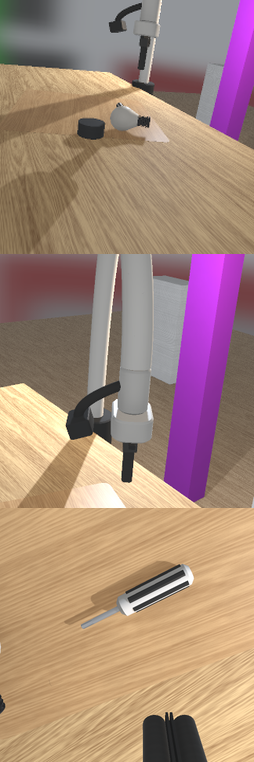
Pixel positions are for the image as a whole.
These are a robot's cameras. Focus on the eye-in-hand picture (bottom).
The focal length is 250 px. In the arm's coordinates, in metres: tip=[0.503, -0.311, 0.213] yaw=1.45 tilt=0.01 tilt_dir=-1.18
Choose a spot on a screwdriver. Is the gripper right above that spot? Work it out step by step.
Screwdriver: pixel (149, 593)
Spot straight below the gripper: (155, 632)
Gap right in the image ~ -0.005 m
Gap up in the image ~ 0.036 m
Image right, in the arm's axes = (cos(yaw), sin(yaw)) = (cos(1.45), sin(1.45)) = (0.121, 0.993)
Image up, in the arm's axes = (-sin(yaw), cos(yaw)) = (-0.993, 0.121)
Move = gap right * image right + gap up * image up = -0.005 * (0.121, 0.993) + 0.036 * (-0.993, 0.121) = (-0.036, -0.001) m
New position = tip + move = (0.503, -0.311) + (-0.036, -0.001) = (0.467, -0.312) m
Length of the move = sqrt((-0.036)**2 + (-0.001)**2) = 0.036 m
Lined up (within 0.02 m)? 0.036 >= 0.02, so no
